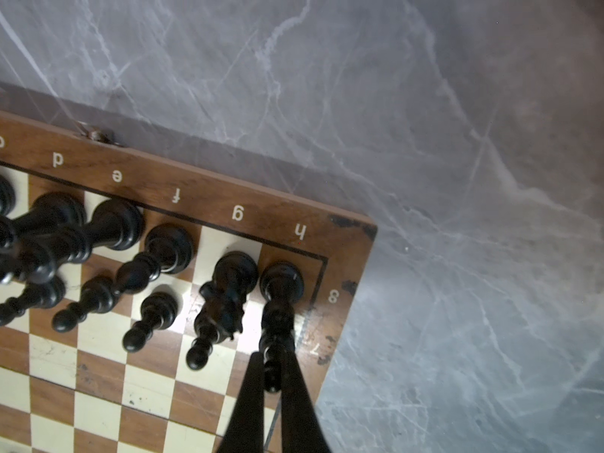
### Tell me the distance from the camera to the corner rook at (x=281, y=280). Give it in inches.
around 4 in

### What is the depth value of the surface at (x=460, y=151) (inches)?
around 4 in

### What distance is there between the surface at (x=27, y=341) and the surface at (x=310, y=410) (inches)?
around 6 in

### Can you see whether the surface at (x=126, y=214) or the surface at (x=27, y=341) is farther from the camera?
the surface at (x=27, y=341)

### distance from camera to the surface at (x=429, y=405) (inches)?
around 6 in

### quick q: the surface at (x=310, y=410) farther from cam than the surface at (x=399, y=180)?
no

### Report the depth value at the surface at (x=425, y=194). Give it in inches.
around 4 in

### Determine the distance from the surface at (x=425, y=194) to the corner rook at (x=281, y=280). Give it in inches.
around 3 in

